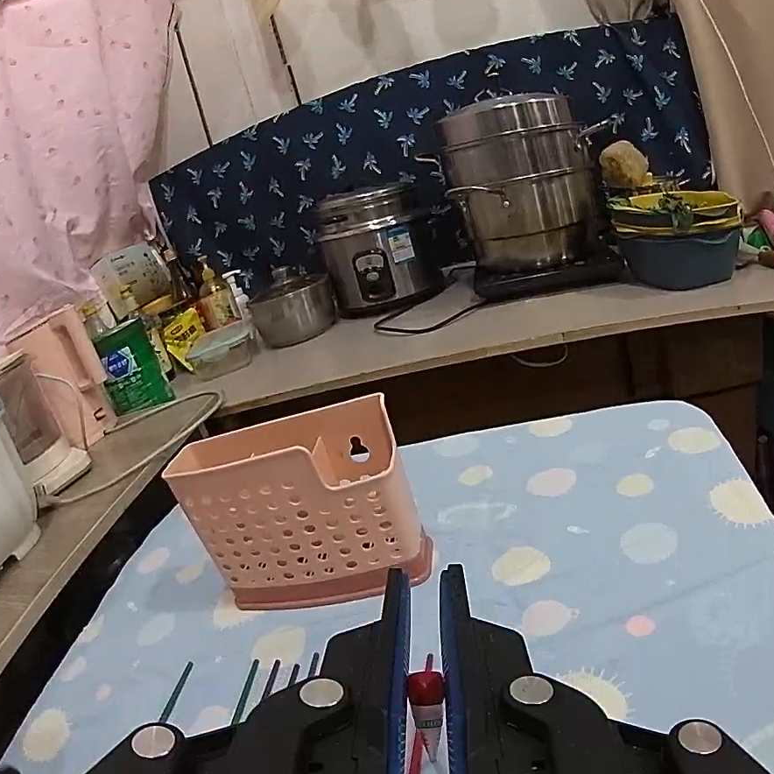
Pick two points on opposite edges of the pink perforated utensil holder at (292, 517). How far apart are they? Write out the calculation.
Real span ≈ 16.0 cm
Edge pixels: (273, 420), (322, 604)
Apparent span = √((322 - 273)² + (604 - 420)²) = 190 px
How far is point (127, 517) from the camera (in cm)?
67.2
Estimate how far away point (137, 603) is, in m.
0.51
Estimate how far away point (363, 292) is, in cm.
106.8
